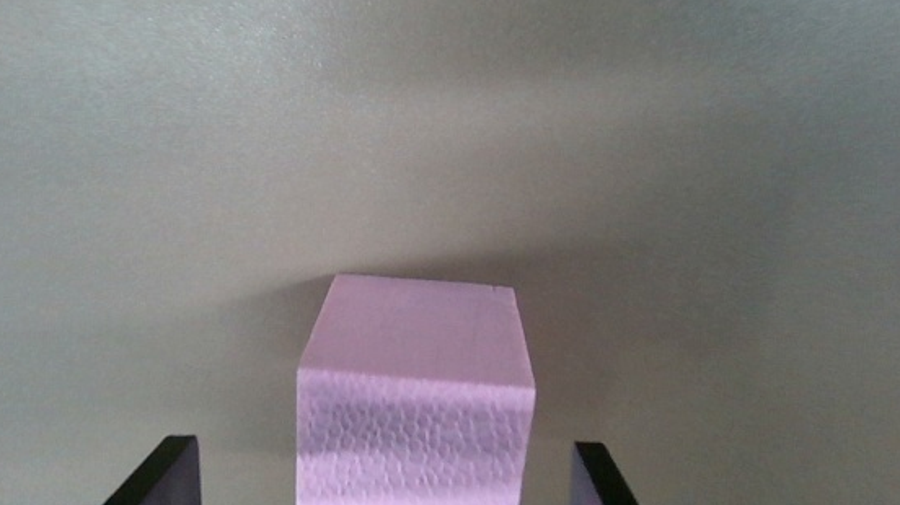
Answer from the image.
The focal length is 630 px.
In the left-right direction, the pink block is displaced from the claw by 8 mm right.
